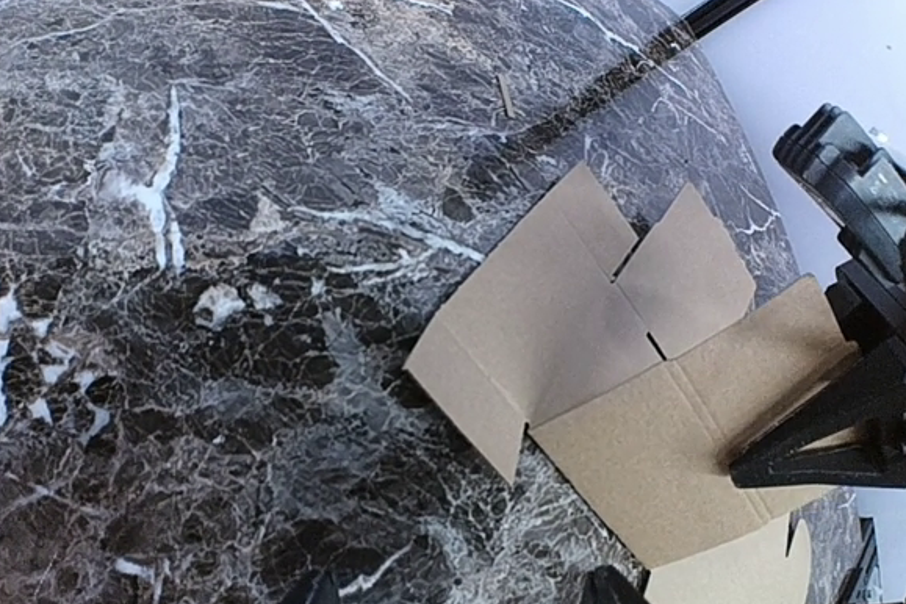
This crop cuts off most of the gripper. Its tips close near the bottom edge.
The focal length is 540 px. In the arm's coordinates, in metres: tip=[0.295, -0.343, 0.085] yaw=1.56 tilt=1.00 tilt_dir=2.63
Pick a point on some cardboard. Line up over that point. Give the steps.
Cardboard: pixel (740, 590)
Where the gripper would land: (321, 569)
Gap right in the image ≈ 0.265 m
Gap up in the image ≈ -0.040 m
Image right, in the arm's axes = (cos(yaw), sin(yaw)) = (cos(1.56), sin(1.56)) = (0.011, 1.000)
Image up, in the arm's axes = (-sin(yaw), cos(yaw)) = (-1.000, 0.011)
Move = gap right · image right + gap up · image up = 0.265 · (0.011, 1.000) + (-0.040) · (-1.000, 0.011) = (0.043, 0.265) m
Goal = tip + move = (0.295, -0.343) + (0.043, 0.265) = (0.338, -0.078) m
Distance to move = √(0.043² + 0.265²) = 0.268 m
Lined up to begin with (within 0.02 m)? 0.268 ≥ 0.02, so no
